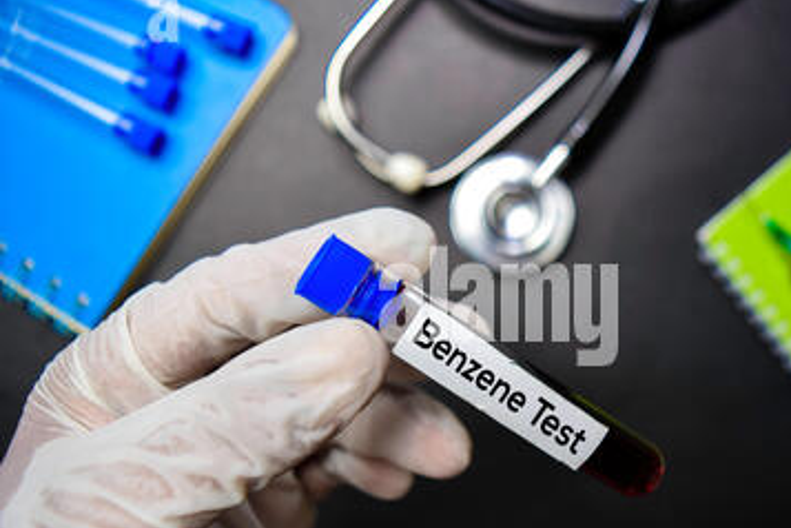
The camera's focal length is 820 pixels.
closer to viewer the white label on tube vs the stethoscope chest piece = white label on tube
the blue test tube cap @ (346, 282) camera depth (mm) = 181
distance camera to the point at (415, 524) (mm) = 275
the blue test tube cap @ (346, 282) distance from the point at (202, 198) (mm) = 115
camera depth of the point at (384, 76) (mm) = 268
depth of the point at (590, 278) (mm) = 273
